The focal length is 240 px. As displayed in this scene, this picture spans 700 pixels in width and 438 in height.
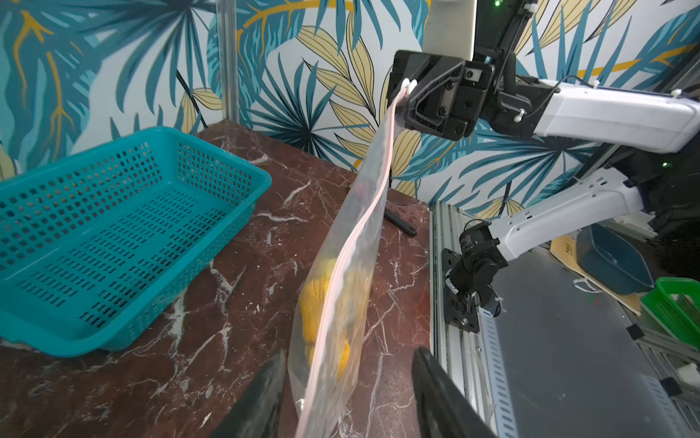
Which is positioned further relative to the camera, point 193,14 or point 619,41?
point 193,14

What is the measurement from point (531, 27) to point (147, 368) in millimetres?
892

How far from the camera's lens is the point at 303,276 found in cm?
47.4

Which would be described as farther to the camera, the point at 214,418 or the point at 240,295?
the point at 240,295

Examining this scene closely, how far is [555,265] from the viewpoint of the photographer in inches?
28.76

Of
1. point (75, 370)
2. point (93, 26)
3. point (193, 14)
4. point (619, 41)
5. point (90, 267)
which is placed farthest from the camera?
point (193, 14)

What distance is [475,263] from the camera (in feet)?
1.546

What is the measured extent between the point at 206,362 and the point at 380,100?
26.18 inches

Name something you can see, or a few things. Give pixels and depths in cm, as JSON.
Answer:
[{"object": "empty teal basket", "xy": [113, 235], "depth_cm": 41.9}]

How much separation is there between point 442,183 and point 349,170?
303 mm

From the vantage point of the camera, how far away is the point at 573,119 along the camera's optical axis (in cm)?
32.2

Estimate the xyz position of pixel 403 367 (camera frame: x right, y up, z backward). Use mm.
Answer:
(89, -234, -409)

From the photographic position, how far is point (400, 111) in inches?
8.43

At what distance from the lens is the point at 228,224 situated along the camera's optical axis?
37.6 centimetres

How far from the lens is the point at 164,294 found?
0.330 m

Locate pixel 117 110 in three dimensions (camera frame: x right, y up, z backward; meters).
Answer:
(-0.472, 0.204, -0.497)

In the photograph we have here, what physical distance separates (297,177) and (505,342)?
1.983 feet

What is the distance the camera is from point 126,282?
0.374m
